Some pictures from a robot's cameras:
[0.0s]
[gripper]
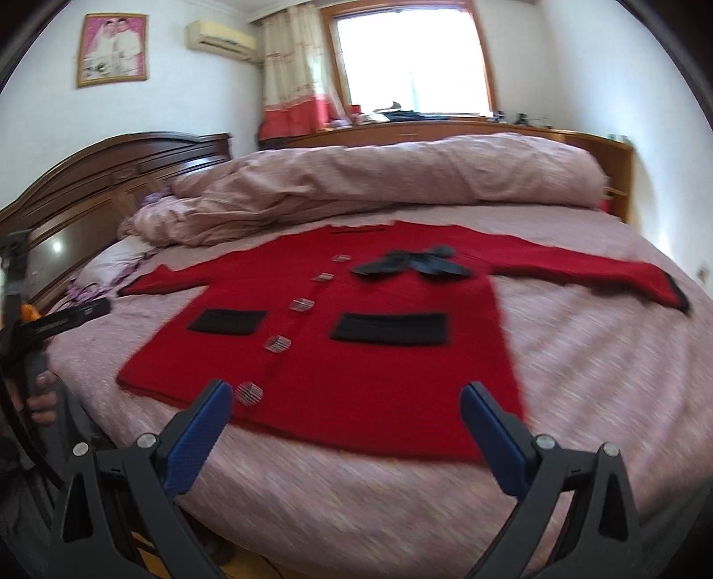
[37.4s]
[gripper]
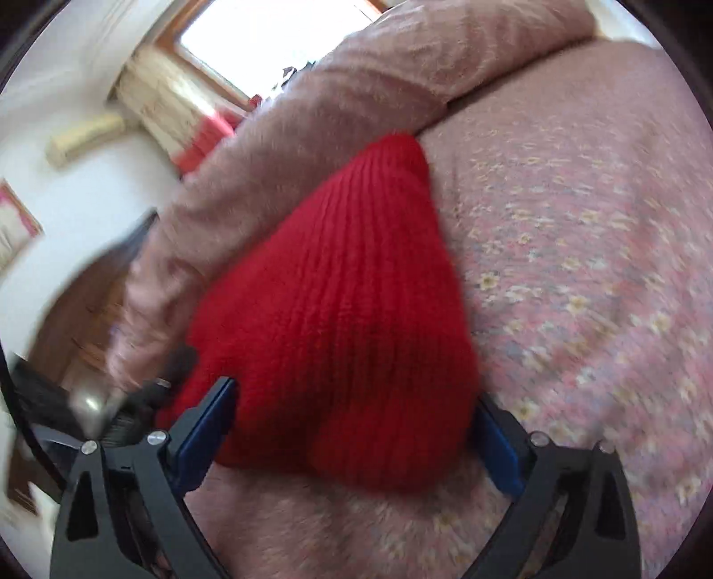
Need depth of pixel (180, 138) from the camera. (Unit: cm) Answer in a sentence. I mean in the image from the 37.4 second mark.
It's about 165 centimetres away.
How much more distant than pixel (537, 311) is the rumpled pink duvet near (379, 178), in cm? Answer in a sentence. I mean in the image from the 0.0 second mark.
It's 34 centimetres farther away.
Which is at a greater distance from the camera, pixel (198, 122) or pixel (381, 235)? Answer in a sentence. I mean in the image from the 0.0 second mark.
Pixel (198, 122) lies farther out.
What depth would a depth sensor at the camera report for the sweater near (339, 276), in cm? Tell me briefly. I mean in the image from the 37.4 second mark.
Roughly 9 centimetres.
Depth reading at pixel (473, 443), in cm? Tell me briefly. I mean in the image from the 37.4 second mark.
Estimated at 8 centimetres.
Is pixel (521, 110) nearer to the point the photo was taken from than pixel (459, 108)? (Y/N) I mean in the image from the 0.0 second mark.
Y
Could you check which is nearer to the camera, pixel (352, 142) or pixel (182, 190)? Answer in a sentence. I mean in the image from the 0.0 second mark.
Pixel (182, 190) is in front.
